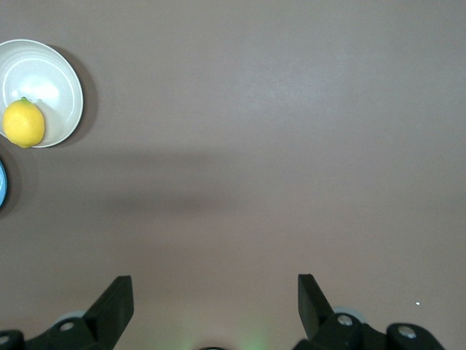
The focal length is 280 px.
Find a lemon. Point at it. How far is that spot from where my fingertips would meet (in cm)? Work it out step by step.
Where the fingertips would meet: at (216, 278), depth ≈ 16.4 cm
Lemon: at (24, 122), depth ≈ 50.0 cm
Ahead = object depth - fingertip depth = 50.0 - 16.4 = 33.6 cm
Right of the fingertips ≈ -36.6 cm
Down from the fingertips ≈ -15.6 cm
Distance = √(ahead² + right² + down²) = √(33.6² + (-36.6)² + (-15.6)²) = 52.1 cm
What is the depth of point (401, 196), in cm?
59.1
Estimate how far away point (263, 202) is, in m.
0.592
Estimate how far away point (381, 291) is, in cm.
63.4
